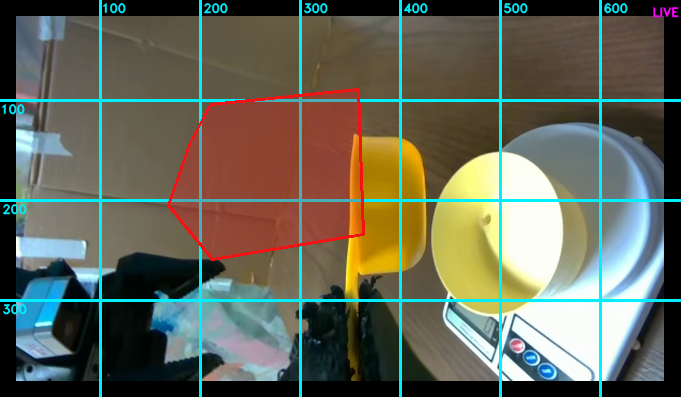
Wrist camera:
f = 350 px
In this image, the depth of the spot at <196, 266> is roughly 0.312 meters.
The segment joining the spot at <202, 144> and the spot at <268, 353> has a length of 0.708 meters.
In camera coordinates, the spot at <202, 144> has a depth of 0.895 meters.
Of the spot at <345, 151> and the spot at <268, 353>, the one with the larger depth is the spot at <268, 353>.
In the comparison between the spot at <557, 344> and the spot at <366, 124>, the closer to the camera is the spot at <557, 344>.
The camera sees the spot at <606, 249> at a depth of 0.220 meters.
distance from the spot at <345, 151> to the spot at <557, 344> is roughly 0.514 meters
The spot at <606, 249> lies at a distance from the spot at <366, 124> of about 0.467 meters.
